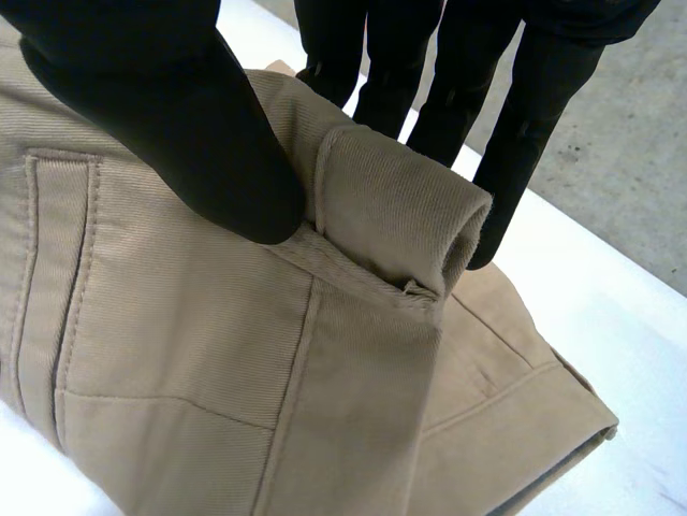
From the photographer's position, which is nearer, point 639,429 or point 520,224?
point 639,429

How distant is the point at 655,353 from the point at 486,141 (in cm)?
35.4

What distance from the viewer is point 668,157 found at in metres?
0.505

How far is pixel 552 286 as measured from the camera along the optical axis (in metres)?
0.449

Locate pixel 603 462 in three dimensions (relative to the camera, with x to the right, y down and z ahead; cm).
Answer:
(21.1, 16.6, 33.4)

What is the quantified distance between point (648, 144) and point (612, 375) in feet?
0.987

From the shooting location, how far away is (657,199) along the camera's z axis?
1.722 feet

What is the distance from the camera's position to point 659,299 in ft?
1.660

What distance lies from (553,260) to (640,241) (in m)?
0.164

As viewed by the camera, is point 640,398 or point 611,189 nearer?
point 640,398

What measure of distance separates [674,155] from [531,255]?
220 mm

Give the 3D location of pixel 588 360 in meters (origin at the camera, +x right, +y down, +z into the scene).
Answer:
(0.235, 0.100, 0.396)

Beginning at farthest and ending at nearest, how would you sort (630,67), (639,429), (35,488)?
1. (630,67)
2. (639,429)
3. (35,488)

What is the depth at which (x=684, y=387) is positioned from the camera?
41.5cm

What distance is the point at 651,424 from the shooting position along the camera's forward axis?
1.228ft

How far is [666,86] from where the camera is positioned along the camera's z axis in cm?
48.6

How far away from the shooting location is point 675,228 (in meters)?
0.522

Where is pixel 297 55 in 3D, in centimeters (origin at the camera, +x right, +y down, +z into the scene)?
(-7.0, -33.5, 70.9)

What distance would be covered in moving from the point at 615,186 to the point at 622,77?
13.3 centimetres

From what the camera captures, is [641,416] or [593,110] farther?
[593,110]

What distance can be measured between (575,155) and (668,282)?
202 mm

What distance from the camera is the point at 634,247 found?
0.556m

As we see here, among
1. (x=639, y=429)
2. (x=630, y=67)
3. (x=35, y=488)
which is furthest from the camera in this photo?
(x=630, y=67)
